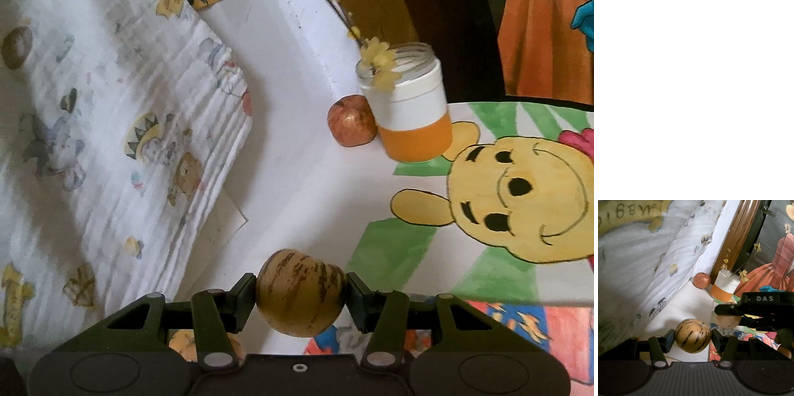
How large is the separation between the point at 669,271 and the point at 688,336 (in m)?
0.083

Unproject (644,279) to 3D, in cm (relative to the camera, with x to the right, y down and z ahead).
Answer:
(-3.5, -1.3, 7.0)

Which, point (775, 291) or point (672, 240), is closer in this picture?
point (672, 240)

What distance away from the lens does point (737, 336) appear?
0.806 ft

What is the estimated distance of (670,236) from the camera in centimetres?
7.1

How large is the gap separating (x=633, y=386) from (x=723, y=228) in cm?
49.3

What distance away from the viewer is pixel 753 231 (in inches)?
20.38

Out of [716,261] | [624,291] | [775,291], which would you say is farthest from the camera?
[775,291]

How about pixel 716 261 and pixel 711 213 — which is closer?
pixel 711 213

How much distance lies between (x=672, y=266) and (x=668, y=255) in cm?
2.3

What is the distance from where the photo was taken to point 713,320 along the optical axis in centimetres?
27.4

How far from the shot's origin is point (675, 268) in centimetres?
14.5

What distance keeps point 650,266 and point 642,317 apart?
58mm

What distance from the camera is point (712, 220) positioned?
0.167 m

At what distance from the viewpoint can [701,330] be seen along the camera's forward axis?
5.08 inches

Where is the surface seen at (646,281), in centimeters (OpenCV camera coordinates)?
(-3.6, -1.2, 7.5)

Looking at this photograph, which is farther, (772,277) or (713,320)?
(772,277)

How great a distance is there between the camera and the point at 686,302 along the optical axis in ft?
0.975

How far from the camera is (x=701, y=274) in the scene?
15.83 inches

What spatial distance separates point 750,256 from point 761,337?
50.5cm

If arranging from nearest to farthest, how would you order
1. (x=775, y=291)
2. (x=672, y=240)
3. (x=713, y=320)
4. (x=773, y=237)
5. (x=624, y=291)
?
1. (x=624, y=291)
2. (x=672, y=240)
3. (x=713, y=320)
4. (x=773, y=237)
5. (x=775, y=291)

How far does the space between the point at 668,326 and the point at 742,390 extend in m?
0.178

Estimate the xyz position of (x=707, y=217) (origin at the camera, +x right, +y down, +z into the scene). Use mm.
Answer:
(21, -139, 155)
